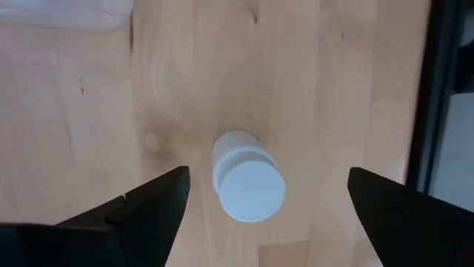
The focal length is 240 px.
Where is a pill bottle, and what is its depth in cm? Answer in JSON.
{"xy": [246, 176], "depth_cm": 13.7}
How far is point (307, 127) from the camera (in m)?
0.210
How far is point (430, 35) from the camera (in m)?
0.209
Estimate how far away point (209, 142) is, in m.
0.199
